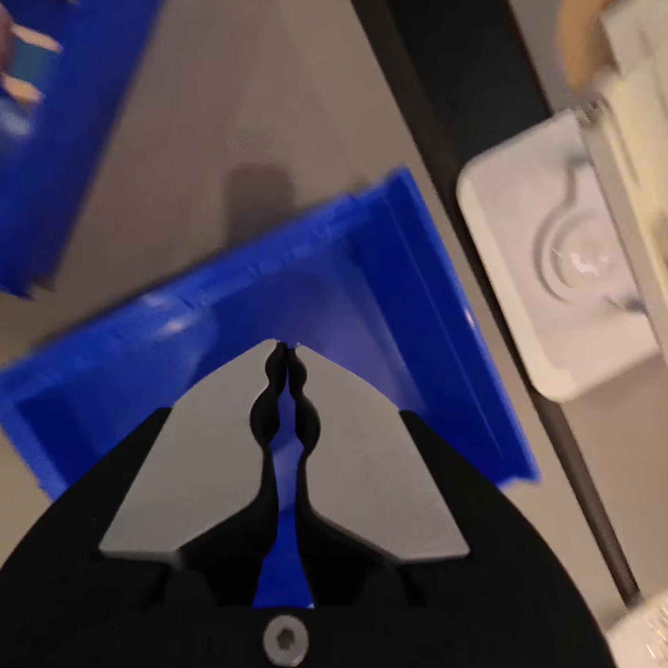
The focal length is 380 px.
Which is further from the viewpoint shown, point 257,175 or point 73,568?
point 257,175

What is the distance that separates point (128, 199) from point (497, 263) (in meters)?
0.305

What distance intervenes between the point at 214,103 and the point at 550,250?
0.299 metres

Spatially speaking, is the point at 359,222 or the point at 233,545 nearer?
the point at 233,545

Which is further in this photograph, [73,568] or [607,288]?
[607,288]

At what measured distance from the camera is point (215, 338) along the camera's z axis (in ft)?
0.979

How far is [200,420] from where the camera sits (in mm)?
85

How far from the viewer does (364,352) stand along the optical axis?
328 mm

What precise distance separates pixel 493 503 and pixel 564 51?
0.242 meters

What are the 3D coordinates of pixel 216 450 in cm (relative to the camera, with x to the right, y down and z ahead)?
(-2.6, 2.5, 7.7)

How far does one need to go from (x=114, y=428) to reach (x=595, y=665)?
312mm

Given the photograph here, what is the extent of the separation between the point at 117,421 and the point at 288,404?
13.9cm

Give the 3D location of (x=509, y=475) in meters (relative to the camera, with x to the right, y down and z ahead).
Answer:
(0.115, 0.096, 0.257)

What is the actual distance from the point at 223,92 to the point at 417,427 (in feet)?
1.024

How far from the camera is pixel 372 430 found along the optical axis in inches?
3.48

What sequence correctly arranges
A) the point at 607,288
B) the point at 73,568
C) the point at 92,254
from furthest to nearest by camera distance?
the point at 607,288 → the point at 92,254 → the point at 73,568

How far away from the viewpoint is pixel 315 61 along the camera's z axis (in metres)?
0.320

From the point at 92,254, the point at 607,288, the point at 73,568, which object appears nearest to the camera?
the point at 73,568

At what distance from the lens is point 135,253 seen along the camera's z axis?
286mm

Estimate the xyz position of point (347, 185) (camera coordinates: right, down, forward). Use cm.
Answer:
(0.8, -11.7, 32.6)

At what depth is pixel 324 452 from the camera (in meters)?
0.080

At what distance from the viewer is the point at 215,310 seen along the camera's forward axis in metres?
0.299

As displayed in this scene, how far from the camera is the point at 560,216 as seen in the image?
36.0 cm
